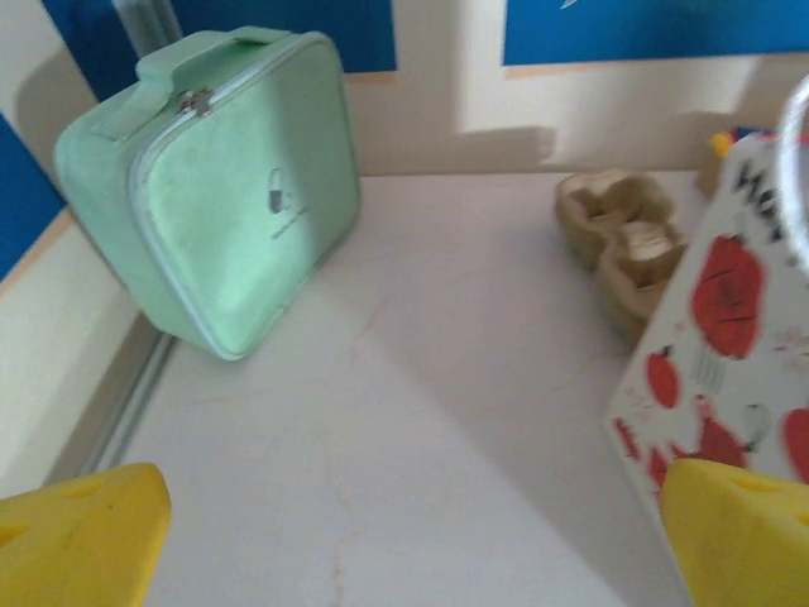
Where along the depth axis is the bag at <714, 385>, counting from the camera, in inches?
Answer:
10.1 in
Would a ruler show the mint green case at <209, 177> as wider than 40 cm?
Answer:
no
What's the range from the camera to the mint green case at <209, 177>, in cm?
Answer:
36.5 cm
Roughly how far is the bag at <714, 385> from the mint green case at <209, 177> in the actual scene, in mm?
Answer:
351 mm
